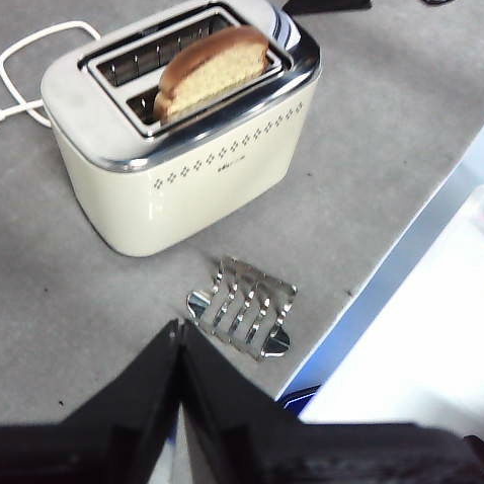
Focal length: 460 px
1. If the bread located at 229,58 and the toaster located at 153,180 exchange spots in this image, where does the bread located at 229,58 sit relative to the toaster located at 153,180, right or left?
Left.
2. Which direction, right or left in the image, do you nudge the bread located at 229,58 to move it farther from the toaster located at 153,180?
Right.
